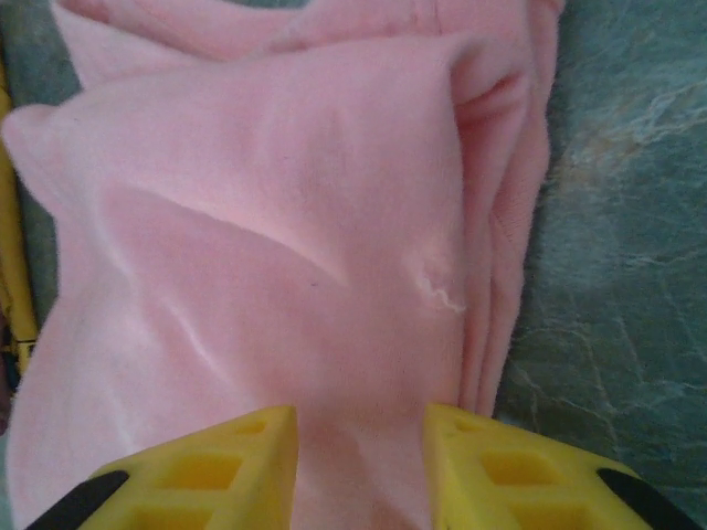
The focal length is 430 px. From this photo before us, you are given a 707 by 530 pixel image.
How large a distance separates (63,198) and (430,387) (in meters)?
0.14

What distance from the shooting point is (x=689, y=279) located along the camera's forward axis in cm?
7.6

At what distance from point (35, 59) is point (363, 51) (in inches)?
8.69

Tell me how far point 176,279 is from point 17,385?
0.23 meters

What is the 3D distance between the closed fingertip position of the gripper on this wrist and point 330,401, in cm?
0.8

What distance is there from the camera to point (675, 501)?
8.1 cm

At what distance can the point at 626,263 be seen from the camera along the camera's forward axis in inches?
3.18

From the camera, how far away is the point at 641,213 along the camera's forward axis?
0.258 ft

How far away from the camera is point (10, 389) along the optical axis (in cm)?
25.5

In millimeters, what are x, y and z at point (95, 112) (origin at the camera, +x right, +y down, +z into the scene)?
(-68, -39, 111)

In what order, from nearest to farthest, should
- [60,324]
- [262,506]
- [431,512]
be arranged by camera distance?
[262,506]
[431,512]
[60,324]

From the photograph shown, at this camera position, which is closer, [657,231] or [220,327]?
[657,231]

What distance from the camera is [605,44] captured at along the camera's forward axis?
0.257 ft

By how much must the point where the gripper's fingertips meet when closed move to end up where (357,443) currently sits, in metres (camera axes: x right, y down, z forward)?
(-0.001, 0.005, 0.002)

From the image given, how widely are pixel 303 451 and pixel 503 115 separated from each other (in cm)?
8.3

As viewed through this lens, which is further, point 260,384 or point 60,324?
point 60,324

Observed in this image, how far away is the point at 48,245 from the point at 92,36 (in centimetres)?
14.6

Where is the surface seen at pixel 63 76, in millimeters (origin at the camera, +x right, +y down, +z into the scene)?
(-137, -86, 199)

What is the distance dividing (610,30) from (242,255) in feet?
0.28

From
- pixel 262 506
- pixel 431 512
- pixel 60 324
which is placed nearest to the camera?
pixel 262 506

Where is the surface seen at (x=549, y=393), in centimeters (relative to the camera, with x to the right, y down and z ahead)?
(4.1, 2.8, 9.2)

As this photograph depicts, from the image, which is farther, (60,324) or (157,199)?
(60,324)

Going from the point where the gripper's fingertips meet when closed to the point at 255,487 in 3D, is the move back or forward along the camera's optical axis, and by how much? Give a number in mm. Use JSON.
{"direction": "back", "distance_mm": 32}

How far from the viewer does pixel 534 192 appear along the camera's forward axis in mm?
85

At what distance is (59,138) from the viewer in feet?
0.40

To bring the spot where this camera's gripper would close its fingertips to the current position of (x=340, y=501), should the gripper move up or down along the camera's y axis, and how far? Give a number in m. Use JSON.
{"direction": "down", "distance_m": 0.021}

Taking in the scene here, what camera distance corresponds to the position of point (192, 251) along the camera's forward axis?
0.10 metres
